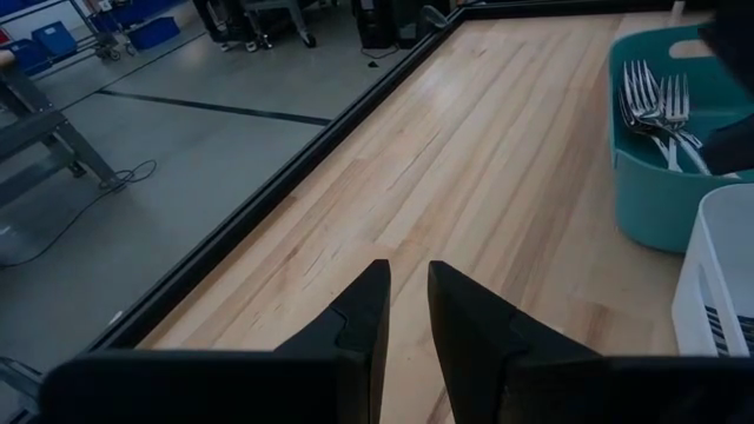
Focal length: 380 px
Query: Given the gripper's current pointing direction, how far ahead of the fingertips is the black frame rail?
Result: Roughly 16.4 cm.
Query: In the camera's picture, would you move the gripper up or down to point at the black frame rail?
Result: Down.
Query: How far must I push the gripper forward so the fingertips line up with the teal tray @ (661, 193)?
Result: Roughly 12.8 cm.
Query: Looking at the image, does the teal tray sit to the right of the end effector?
Result: Yes.
Query: Quick one: lateral offset from the jaws to the black frame rail?
Result: Left by 22.0 cm.
